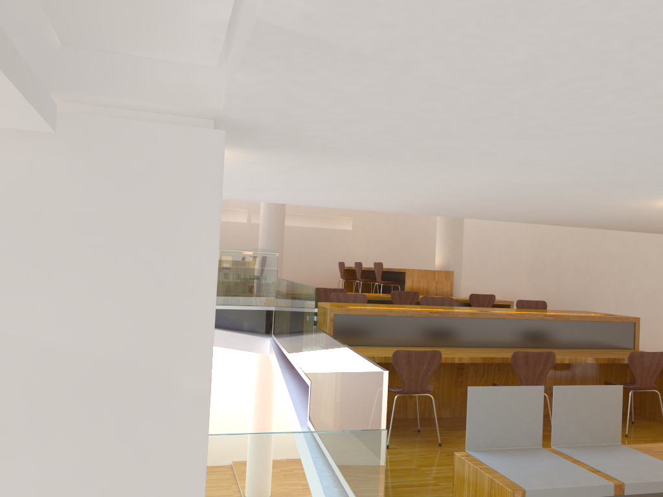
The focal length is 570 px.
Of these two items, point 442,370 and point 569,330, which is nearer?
point 442,370

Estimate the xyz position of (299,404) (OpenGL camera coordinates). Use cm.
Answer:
(-29, -143, -527)

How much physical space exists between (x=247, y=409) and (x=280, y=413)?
0.69m

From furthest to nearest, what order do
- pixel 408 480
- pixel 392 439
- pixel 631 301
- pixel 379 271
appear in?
pixel 379 271
pixel 631 301
pixel 392 439
pixel 408 480

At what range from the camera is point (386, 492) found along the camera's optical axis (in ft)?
10.6

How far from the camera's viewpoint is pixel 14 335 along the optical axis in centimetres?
107

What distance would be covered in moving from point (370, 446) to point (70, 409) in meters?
1.87

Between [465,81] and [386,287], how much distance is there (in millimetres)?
10271

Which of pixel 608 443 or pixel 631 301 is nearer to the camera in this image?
pixel 608 443

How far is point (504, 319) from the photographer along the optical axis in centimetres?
524

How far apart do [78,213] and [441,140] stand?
779 mm

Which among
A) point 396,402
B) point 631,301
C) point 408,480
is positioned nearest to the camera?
point 408,480

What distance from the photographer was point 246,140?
1.40 meters

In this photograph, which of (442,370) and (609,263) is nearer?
(442,370)

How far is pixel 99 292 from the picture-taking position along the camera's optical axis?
1108 millimetres

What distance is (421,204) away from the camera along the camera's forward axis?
2.52 m

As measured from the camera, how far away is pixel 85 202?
1104 mm

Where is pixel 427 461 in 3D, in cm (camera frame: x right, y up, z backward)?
(64, -141, -382)

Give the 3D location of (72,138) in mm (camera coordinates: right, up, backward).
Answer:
(-497, 210, -1101)

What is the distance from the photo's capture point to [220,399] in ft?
36.7

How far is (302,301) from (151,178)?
14.1ft

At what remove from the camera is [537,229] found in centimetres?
958

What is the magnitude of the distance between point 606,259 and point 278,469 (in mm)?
6861
